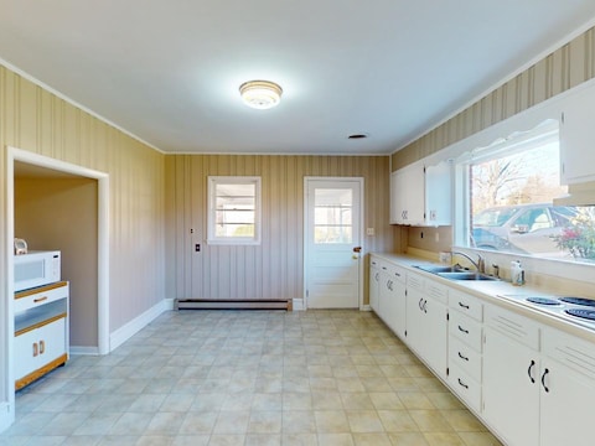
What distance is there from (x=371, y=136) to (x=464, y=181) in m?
1.22

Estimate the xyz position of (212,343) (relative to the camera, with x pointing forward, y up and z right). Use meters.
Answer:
(3.82, -1.38, -0.97)

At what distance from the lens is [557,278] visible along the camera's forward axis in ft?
7.59

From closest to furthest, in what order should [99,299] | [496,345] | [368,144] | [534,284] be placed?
[496,345] → [534,284] → [99,299] → [368,144]

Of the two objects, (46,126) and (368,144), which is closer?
(46,126)

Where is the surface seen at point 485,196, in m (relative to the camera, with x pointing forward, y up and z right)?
(3.35, 0.26, 1.84)

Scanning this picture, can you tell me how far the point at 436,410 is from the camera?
2557 mm

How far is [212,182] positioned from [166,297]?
1.92 meters

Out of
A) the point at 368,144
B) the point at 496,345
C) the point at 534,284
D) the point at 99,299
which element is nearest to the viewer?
the point at 496,345

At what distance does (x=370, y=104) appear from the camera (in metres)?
3.10

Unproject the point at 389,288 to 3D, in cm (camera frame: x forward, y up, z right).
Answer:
(420, -80, 114)

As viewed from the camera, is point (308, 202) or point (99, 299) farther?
point (308, 202)

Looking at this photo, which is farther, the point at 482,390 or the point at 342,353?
the point at 342,353

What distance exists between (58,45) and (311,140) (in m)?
2.90

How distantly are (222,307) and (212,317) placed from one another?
37 centimetres

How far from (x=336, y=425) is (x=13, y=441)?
2134mm

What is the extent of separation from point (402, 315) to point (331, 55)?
277 centimetres

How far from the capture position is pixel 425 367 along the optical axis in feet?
10.7

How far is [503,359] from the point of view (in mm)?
2041

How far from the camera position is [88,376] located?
119 inches

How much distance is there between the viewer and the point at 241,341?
3.91 m

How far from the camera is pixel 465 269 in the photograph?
335cm

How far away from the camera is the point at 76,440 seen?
2.16 m
